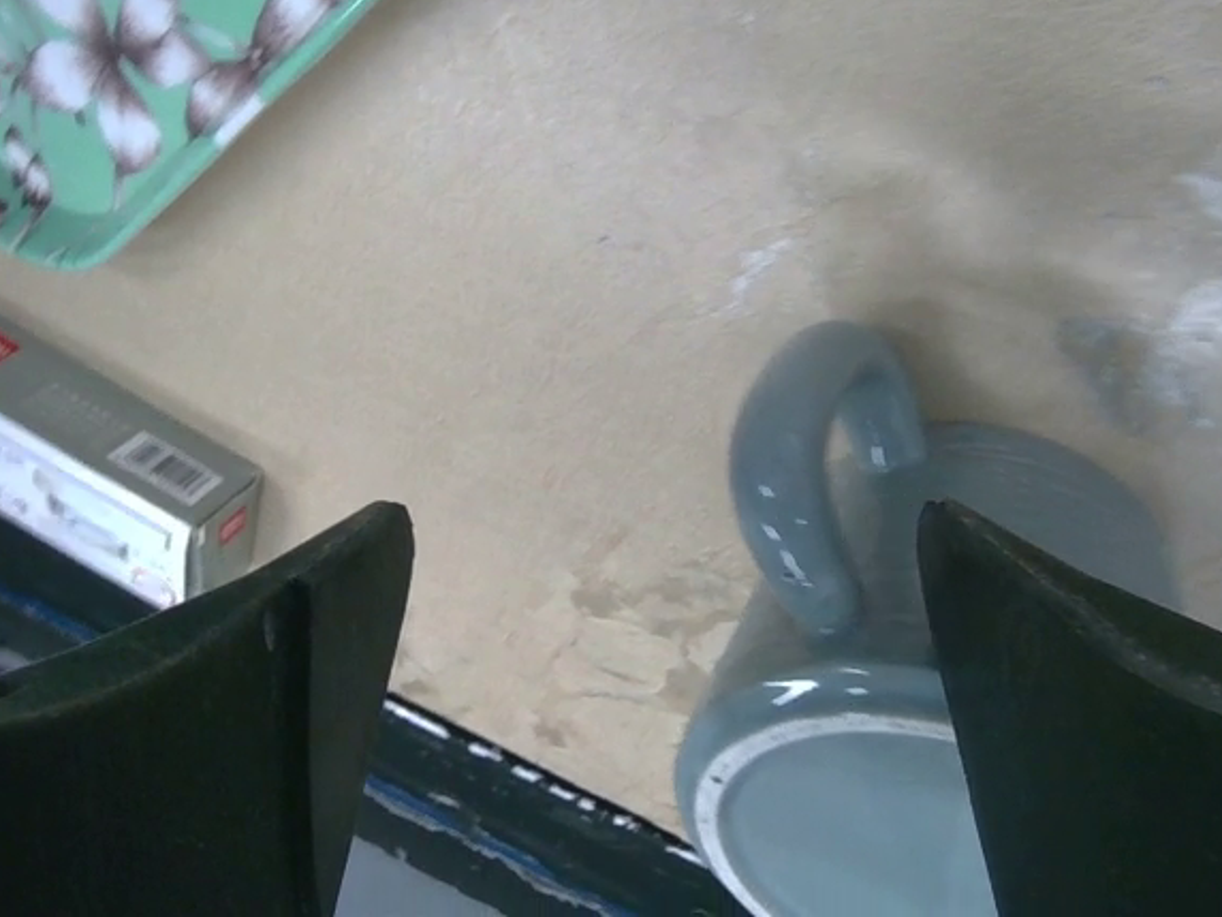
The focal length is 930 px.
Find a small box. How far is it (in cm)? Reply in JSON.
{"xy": [48, 445], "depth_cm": 28.9}
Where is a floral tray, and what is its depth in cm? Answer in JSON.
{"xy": [60, 35], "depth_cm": 23.4}
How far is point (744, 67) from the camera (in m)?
0.185
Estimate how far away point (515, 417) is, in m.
0.259
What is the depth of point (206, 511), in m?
0.294
